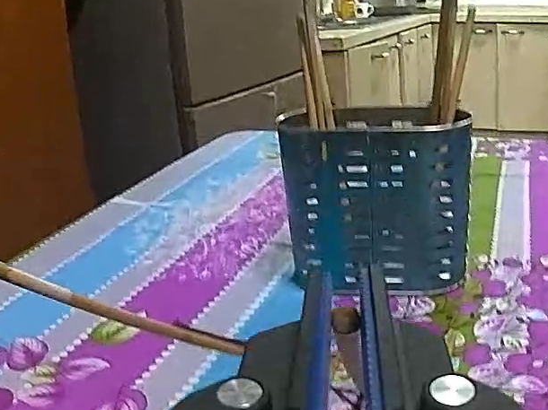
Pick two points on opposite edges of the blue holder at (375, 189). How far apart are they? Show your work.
True span: about 14.3 cm
Opposite edges: (287, 199), (468, 199)
Span in pixels = 468 - 287 = 181 px
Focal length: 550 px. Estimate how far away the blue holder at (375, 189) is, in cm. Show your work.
Distance = focal length * true span / span in pixels = 550 * 14.3 / 181 = 43.5 cm
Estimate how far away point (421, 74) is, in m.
3.026
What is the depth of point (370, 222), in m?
0.424
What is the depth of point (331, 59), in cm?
198.2
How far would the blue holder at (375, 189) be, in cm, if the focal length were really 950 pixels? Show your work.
Distance = focal length * true span / span in pixels = 950 * 14.3 / 181 = 75.1 cm
